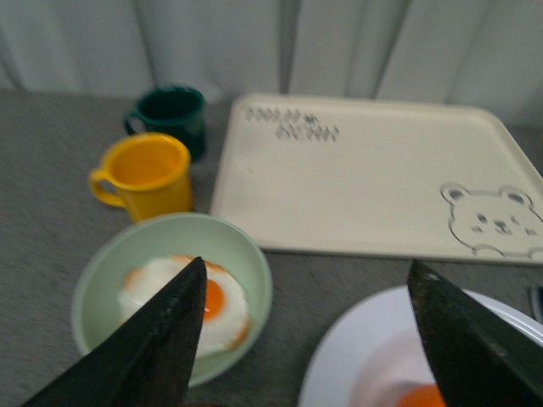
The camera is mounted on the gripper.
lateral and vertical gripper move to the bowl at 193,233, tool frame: Left: 3 inches, then down: 4 inches
